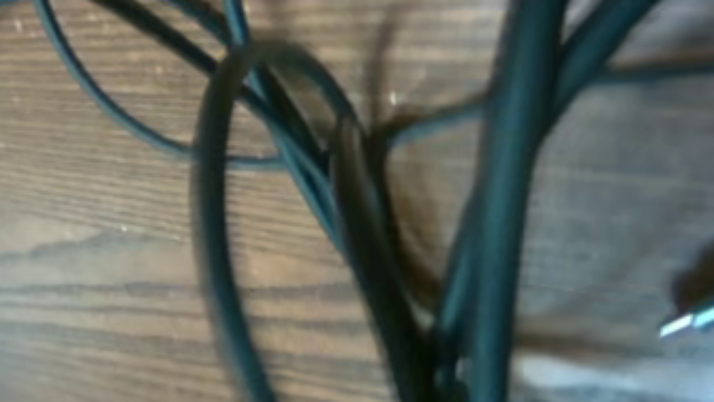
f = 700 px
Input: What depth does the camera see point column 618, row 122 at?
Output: 13.8 cm.
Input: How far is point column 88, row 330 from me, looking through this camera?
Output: 25.8 cm.
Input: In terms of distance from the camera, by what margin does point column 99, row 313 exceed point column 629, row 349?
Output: 9.7 cm.
